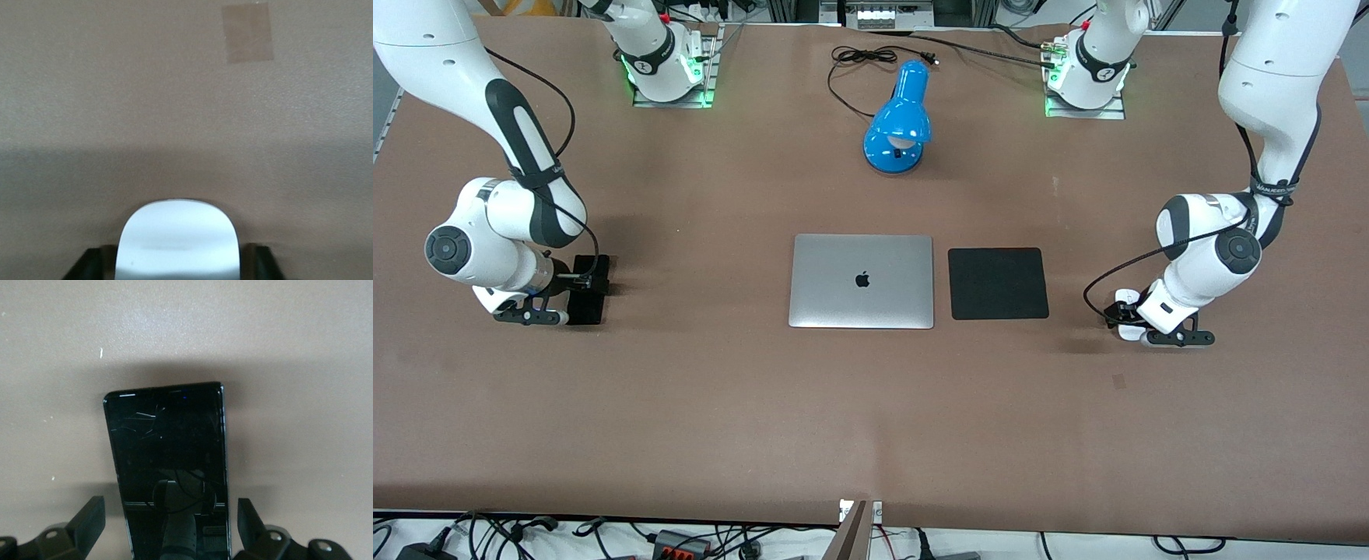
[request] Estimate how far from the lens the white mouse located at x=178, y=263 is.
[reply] 132mm
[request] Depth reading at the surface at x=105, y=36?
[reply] 147mm
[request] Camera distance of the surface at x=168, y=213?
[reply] 139mm
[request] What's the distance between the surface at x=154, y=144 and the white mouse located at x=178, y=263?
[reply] 57mm
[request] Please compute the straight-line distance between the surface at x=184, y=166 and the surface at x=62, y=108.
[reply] 67mm
